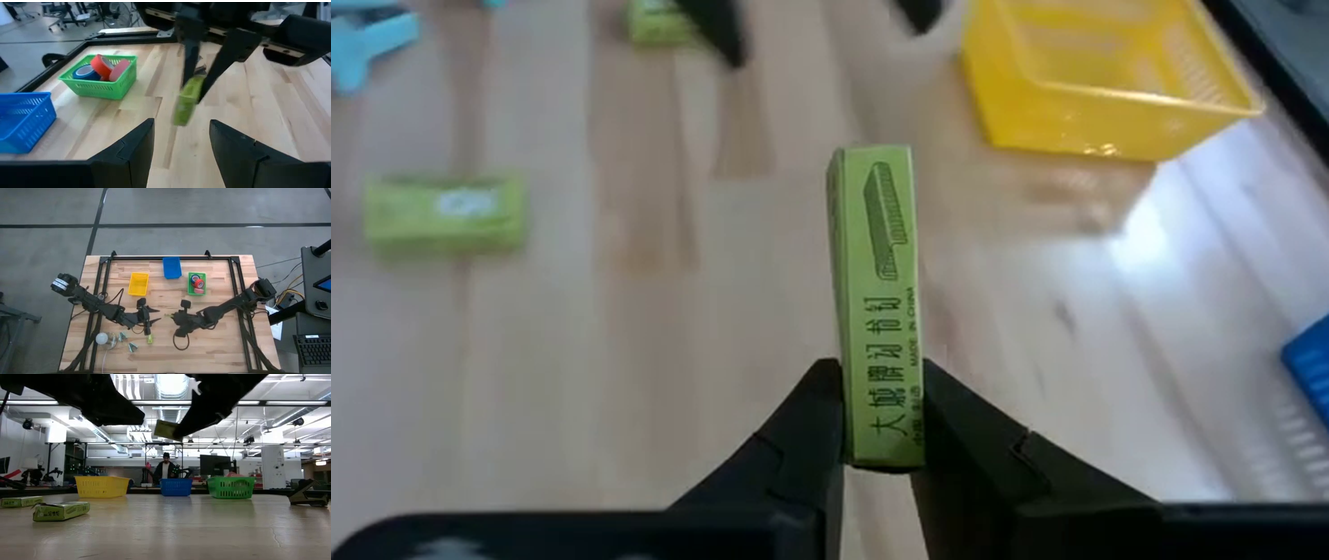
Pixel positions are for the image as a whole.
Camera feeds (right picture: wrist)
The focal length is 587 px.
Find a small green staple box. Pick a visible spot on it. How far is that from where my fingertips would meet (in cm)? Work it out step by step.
Where the fingertips would meet: at (885, 389), depth ≈ 10.9 cm
Small green staple box: at (874, 294), depth ≈ 9.2 cm
Ahead = object depth − fingertip depth = 9.2 − 10.9 = -1.7 cm
Right of the fingertips ≈ -0.3 cm
Down from the fingertips ≈ -1.8 cm
Distance = √(ahead² + right² + down²) = √((-1.7)² + (-0.3)² + (-1.8)²) = 2.5 cm
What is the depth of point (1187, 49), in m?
0.356
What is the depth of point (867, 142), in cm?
31.1
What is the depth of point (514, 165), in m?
0.250
